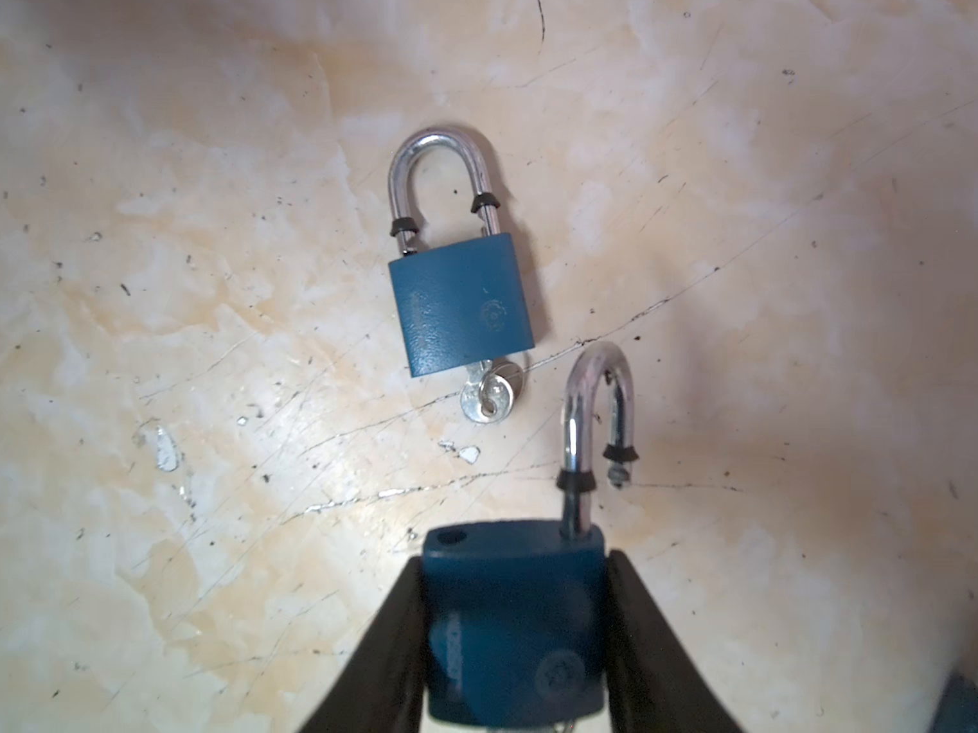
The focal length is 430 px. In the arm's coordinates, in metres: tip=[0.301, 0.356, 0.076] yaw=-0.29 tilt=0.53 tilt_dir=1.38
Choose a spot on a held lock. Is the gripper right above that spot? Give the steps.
Held lock: pixel (511, 629)
Spot straight below the gripper: (504, 585)
Error right in the image: about 0.003 m
Error up in the image: about -0.002 m
Image right, in the arm's axes = (cos(yaw), sin(yaw)) = (cos(-0.29), sin(-0.29)) = (0.958, -0.286)
Image up, in the arm's axes = (-sin(yaw), cos(yaw)) = (0.286, 0.958)
Move = error right * image right + error up * image up = 0.003 * (0.958, -0.286) + (-0.002) * (0.286, 0.958) = (0.002, -0.003) m
New position = tip + move = (0.301, 0.356) + (0.002, -0.003) = (0.303, 0.353) m
Distance to move = sqrt(0.002^2 + (-0.003)^2) = 0.004 m
Lined up (within 0.02 m)? 0.004 < 0.02, so yes
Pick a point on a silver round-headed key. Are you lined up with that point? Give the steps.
Silver round-headed key: pixel (489, 394)
Spot straight below the gripper: (504, 585)
Error right in the image: about -0.008 m
Error up in the image: about 0.035 m
Image right, in the arm's axes = (cos(yaw), sin(yaw)) = (cos(-0.29), sin(-0.29)) = (0.958, -0.286)
Image up, in the arm's axes = (-sin(yaw), cos(yaw)) = (0.286, 0.958)
Move = error right * image right + error up * image up = -0.008 * (0.958, -0.286) + 0.035 * (0.286, 0.958) = (0.002, 0.036) m
New position = tip + move = (0.301, 0.356) + (0.002, 0.036) = (0.303, 0.392) m
Distance to move = sqrt(0.002^2 + 0.036^2) = 0.036 m
Lined up (within 0.02 m)? 0.036 >= 0.02, so no
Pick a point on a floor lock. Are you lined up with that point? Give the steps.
Floor lock: pixel (461, 309)
Spot straight below the gripper: (504, 585)
Error right in the image: about -0.016 m
Error up in the image: about 0.062 m
Image right, in the arm's axes = (cos(yaw), sin(yaw)) = (cos(-0.29), sin(-0.29)) = (0.958, -0.286)
Image up, in the arm's axes = (-sin(yaw), cos(yaw)) = (0.286, 0.958)
Move = error right * image right + error up * image up = -0.016 * (0.958, -0.286) + 0.062 * (0.286, 0.958) = (0.002, 0.064) m
New position = tip + move = (0.301, 0.356) + (0.002, 0.064) = (0.303, 0.420) m
Distance to move = sqrt(0.002^2 + 0.064^2) = 0.064 m
Lined up (within 0.02 m)? 0.064 >= 0.02, so no
